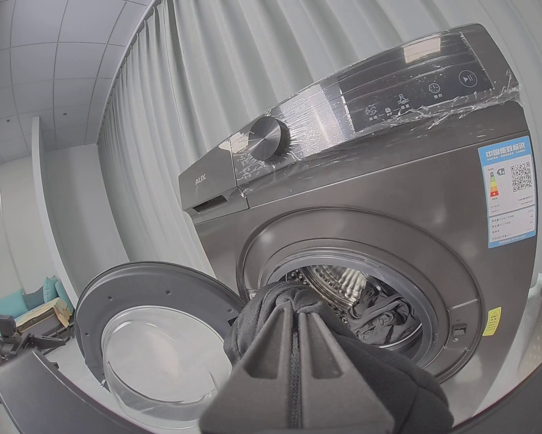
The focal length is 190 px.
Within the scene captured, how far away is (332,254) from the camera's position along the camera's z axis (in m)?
0.253

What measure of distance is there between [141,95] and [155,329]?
209.8 centimetres

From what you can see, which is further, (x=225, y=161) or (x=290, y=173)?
(x=225, y=161)

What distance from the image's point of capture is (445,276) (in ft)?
0.551

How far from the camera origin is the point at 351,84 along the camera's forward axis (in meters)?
0.165

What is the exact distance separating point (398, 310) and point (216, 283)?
1.413 feet

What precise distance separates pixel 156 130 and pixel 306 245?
1653 mm

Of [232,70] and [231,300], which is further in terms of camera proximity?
[232,70]

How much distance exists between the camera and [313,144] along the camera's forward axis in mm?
205

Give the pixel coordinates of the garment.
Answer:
[399,378]

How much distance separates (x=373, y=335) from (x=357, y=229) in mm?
347

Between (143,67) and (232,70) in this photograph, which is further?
(143,67)

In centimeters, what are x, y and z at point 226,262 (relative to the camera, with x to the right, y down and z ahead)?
(-9.8, 10.1, 41.2)

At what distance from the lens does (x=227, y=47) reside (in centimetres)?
79.0

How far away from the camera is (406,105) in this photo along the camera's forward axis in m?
0.135

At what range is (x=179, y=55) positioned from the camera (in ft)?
3.373

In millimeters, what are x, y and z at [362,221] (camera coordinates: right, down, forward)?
(110, 7, 214)

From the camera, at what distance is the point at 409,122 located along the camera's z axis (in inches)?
5.38
